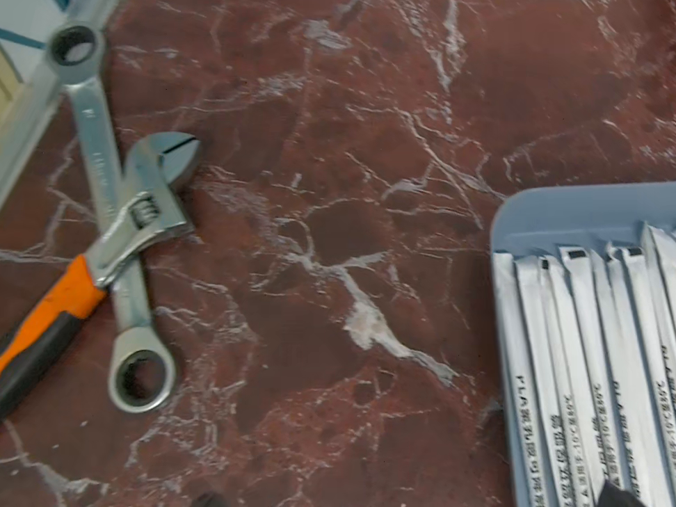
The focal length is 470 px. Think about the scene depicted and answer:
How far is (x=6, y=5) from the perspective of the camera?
1.189 ft

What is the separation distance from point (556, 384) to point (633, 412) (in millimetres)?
41

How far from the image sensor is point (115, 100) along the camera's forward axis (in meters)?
0.32

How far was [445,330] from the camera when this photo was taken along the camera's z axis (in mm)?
254

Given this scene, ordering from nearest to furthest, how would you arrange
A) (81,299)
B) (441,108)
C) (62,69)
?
(81,299) < (441,108) < (62,69)

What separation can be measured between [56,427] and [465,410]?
0.692ft

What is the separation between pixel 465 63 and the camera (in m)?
0.30

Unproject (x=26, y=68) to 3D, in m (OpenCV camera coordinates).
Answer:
(-0.226, -0.129, 0.389)

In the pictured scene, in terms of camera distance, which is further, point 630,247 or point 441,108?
point 441,108

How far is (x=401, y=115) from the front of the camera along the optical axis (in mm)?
292

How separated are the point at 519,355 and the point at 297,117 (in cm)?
18.9

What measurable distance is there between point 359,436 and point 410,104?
0.19 meters

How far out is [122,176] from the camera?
0.969ft

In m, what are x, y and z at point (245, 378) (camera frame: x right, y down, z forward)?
(-0.047, 0.062, 0.262)

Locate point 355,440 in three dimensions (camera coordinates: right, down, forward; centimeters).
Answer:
(1.1, 9.1, 24.6)

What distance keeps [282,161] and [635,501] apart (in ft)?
0.82

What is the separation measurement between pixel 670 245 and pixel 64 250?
0.34 meters

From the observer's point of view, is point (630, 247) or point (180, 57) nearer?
point (630, 247)

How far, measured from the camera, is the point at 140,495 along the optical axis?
25.4 cm

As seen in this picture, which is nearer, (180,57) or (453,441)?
(453,441)

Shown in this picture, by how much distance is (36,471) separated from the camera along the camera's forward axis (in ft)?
0.86

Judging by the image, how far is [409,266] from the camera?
26.6cm

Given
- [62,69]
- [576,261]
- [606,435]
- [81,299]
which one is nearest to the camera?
[606,435]
